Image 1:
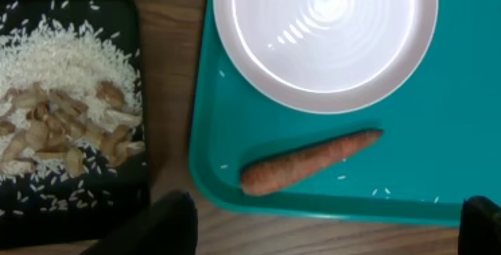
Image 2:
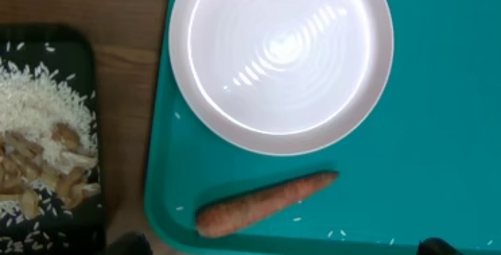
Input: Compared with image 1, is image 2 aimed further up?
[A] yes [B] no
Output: A
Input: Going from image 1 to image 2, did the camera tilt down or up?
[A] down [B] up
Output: B
